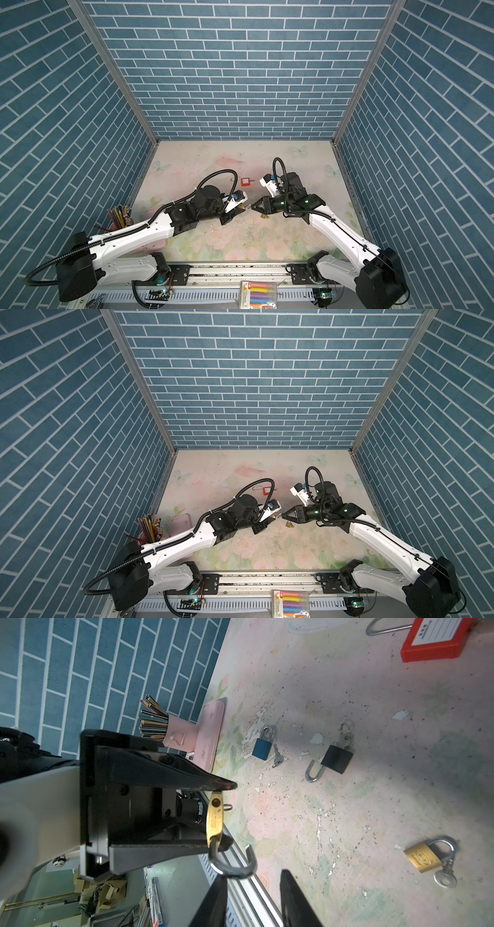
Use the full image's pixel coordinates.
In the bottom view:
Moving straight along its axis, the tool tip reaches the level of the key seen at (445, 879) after 3.9 cm.
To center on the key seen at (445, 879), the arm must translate right.
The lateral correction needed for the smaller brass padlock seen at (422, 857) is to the right.
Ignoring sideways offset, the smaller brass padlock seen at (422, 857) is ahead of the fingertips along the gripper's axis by 5.2 cm.
